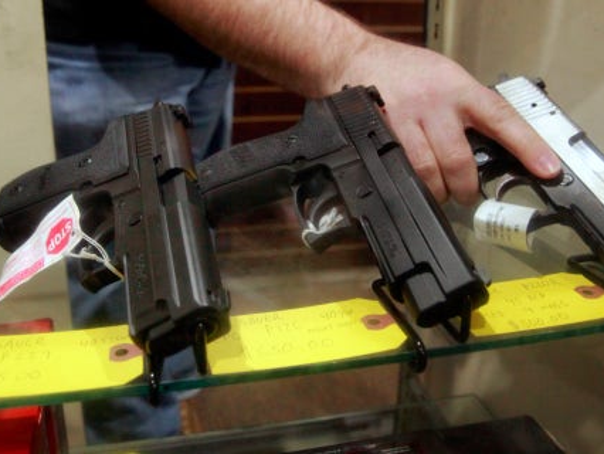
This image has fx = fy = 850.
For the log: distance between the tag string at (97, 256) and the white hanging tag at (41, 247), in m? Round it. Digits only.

0.04

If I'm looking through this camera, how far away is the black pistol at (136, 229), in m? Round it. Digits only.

0.55

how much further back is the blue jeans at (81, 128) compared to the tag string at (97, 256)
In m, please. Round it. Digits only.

0.29

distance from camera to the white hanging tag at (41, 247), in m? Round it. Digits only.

0.56

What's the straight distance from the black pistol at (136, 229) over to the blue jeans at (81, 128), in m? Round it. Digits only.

0.33

